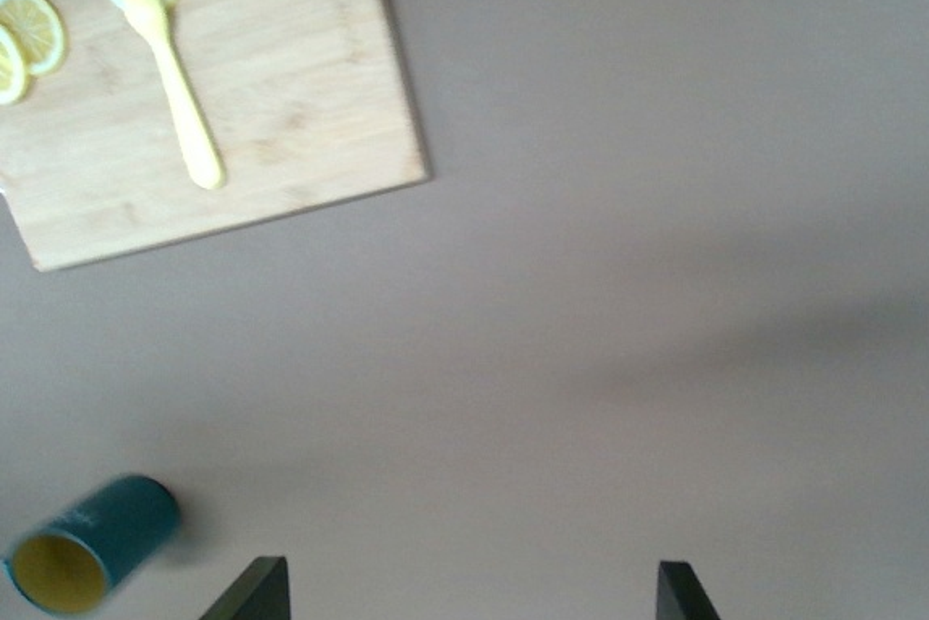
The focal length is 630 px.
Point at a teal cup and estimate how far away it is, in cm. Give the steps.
Location: (89, 543)
Edges: (72, 507), (120, 582)
Size in pixels = sqrt((120 - 72)^2 + (582 - 507)^2) = 89 px
Actual size ≈ 7.3 cm
Distance from the camera = focal length * actual size / size in pixels = 630 * 7.3 / 89 = 51.7 cm
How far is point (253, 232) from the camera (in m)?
0.497
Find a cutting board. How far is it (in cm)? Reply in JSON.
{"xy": [229, 109], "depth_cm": 45.3}
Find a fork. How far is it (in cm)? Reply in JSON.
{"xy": [175, 76], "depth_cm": 44.4}
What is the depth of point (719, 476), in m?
0.518
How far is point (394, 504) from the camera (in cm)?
55.2
